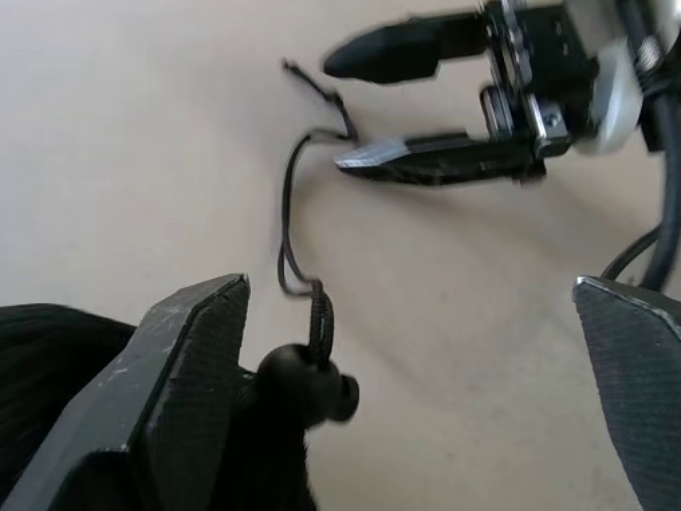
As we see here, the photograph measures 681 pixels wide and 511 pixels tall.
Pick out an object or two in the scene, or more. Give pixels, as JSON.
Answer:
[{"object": "black drawstring pouch", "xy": [4, 423]}]

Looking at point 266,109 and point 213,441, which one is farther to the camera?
point 266,109

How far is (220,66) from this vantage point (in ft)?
0.757

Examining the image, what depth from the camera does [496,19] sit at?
203mm

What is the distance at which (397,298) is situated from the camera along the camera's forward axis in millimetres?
199

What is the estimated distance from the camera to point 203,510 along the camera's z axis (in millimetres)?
75

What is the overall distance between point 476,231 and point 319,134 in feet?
0.269

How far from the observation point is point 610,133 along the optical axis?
19.1cm

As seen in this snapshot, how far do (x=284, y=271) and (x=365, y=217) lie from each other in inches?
1.85

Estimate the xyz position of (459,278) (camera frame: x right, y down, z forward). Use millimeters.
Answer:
(49, 10, 218)

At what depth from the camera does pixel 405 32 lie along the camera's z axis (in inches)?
8.39

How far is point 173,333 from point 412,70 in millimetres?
183

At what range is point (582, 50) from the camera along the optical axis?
0.613 feet

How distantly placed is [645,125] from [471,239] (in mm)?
80

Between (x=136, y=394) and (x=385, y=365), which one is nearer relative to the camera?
(x=136, y=394)

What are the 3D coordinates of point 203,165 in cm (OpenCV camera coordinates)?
(-5.1, -3.3, 19.7)

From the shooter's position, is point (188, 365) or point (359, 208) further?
point (359, 208)

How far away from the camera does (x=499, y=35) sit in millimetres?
203
